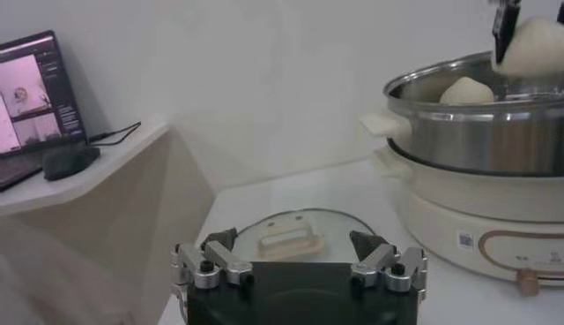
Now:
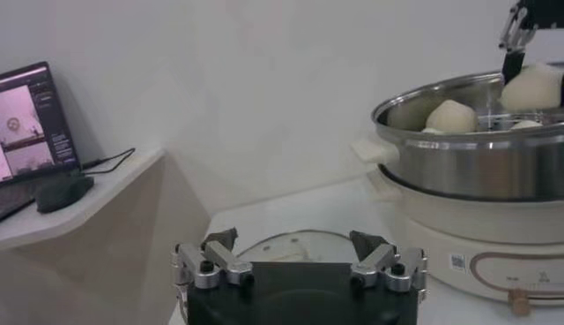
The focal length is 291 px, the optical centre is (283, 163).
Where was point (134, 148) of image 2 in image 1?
[140, 122]
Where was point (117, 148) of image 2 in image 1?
[124, 122]
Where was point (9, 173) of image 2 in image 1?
[17, 143]
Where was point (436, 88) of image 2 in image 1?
[453, 65]
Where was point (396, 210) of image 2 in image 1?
[403, 188]
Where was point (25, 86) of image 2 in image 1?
[32, 56]
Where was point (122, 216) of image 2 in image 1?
[129, 191]
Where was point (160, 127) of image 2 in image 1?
[167, 102]
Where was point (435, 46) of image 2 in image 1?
[453, 23]
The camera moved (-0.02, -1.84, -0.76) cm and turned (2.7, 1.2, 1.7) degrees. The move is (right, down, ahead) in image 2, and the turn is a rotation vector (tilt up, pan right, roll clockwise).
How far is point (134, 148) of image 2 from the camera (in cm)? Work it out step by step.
In image 1: (140, 122)
Lens distortion: small
With the camera's turn undone = (140, 122) rotated by (-2.7, -1.2, -1.7) degrees = (132, 140)
Disparity in y = 140 - 148 = -8 px, too small to triangulate
Depth ~ 70.2 cm
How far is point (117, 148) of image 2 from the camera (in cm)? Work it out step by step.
In image 1: (124, 122)
Lens distortion: small
With the camera's turn undone = (124, 122) rotated by (-2.7, -1.2, -1.7) degrees = (116, 140)
Disparity in y = 140 - 148 = -8 px, too small to triangulate
Depth ~ 70.8 cm
